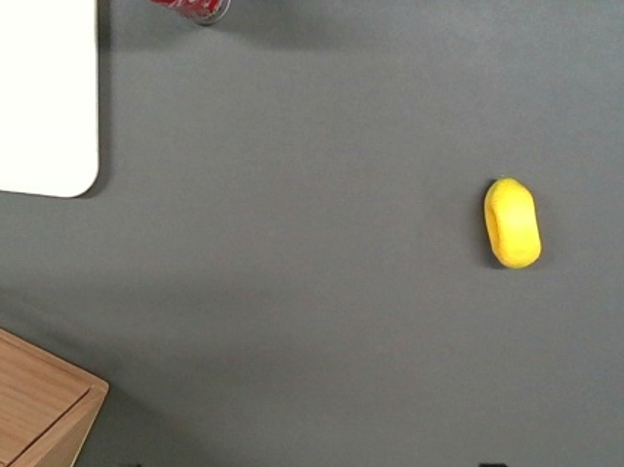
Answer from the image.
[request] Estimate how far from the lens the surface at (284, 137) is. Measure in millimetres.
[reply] 543 mm
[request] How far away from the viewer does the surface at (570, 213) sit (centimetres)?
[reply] 53.7 cm
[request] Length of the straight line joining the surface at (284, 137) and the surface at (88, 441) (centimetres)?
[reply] 39.5 cm
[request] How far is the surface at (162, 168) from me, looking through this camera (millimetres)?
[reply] 555 mm
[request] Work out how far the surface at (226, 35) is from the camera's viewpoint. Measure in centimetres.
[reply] 53.0 cm
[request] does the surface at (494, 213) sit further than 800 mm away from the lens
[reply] nope
